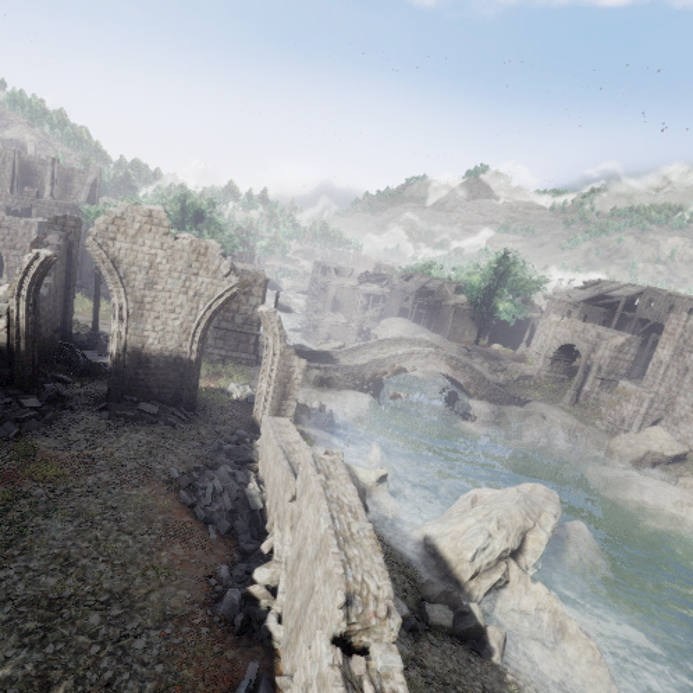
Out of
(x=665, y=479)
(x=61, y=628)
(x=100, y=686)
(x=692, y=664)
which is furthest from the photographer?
(x=665, y=479)

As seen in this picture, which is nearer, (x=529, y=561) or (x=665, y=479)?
(x=529, y=561)

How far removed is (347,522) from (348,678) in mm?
2742

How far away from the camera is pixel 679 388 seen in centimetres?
3288

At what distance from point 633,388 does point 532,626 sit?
25.7 meters

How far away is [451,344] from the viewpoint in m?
56.1

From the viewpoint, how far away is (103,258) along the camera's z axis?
15.4m

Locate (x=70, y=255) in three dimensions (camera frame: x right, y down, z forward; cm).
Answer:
(-1489, -483, 2331)

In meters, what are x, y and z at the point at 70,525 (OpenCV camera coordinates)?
(-6.29, 4.08, 9.41)

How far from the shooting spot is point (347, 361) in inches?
1403

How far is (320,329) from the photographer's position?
72710 millimetres

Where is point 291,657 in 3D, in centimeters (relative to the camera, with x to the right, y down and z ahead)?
(-89, 504, 679)

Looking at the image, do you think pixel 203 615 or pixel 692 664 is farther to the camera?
pixel 692 664

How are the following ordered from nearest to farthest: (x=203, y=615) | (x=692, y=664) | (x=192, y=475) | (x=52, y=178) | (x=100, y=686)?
(x=100, y=686)
(x=203, y=615)
(x=192, y=475)
(x=692, y=664)
(x=52, y=178)

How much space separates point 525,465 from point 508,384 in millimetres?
15965

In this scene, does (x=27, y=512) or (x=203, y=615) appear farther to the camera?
(x=27, y=512)

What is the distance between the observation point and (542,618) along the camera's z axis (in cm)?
1279

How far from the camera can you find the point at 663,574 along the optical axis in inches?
766

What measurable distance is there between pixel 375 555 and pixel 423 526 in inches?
397

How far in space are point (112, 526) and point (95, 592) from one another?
7.02ft

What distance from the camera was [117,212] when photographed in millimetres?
15290

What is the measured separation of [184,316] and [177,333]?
72 centimetres

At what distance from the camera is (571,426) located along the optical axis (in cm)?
3503
